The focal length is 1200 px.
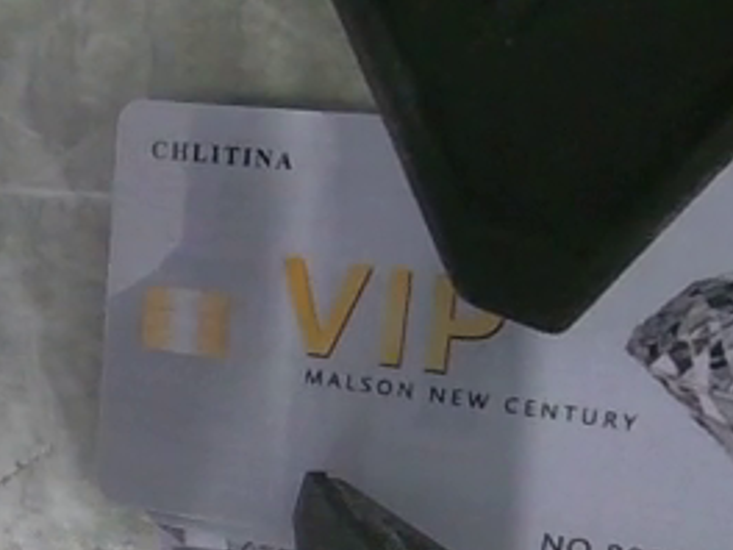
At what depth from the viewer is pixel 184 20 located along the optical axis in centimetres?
16.1

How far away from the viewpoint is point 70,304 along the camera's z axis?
16.8cm

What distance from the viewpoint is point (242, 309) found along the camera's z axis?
0.154 m

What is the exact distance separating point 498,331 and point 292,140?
0.034 m

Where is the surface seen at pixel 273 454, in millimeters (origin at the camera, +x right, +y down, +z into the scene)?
(-12, 23, 156)

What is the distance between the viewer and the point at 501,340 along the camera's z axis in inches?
5.92

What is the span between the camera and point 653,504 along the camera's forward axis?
0.150m

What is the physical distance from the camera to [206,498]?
15.8 centimetres

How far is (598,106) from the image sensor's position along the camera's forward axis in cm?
11.0

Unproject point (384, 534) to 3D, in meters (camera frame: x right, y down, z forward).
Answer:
(0.001, 0.026, 0.123)

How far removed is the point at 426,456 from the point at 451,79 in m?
0.059

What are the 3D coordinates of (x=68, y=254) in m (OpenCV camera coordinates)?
(-0.042, -0.003, 0.167)

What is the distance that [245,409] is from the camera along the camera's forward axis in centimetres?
15.6

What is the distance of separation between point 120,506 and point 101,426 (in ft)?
0.059

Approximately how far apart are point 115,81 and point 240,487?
5.7 centimetres

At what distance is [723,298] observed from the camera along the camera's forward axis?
0.481ft

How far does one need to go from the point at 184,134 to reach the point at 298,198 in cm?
1.7
